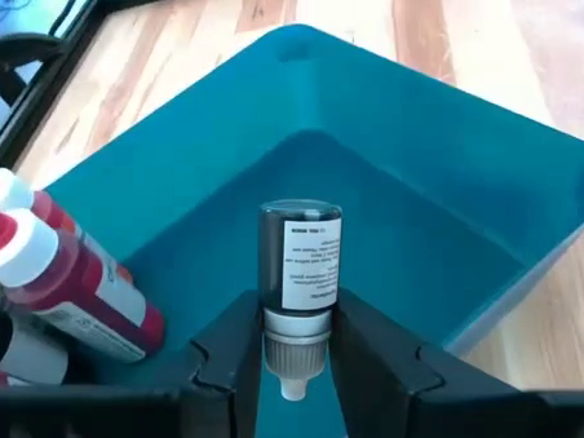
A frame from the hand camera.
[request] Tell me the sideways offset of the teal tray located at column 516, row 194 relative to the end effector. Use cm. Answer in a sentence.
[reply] The arm's lateral step to align the jaws with the teal tray located at column 516, row 194 is 9.7 cm to the right.
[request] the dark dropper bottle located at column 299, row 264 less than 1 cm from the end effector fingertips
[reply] no
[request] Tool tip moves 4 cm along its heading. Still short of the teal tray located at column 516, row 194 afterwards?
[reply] yes
